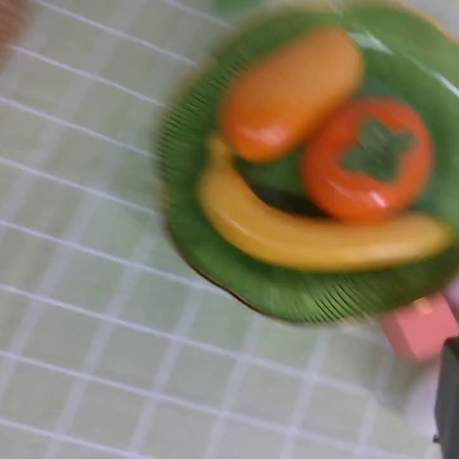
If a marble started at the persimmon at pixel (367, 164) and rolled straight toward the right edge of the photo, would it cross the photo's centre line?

no

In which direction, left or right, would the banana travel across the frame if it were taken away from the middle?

right

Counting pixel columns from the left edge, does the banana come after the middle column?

yes

